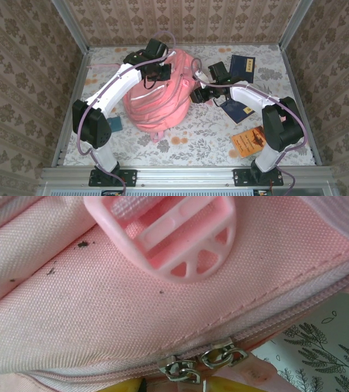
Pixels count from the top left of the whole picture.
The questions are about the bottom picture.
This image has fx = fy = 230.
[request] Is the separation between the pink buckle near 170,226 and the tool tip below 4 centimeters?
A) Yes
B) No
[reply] B
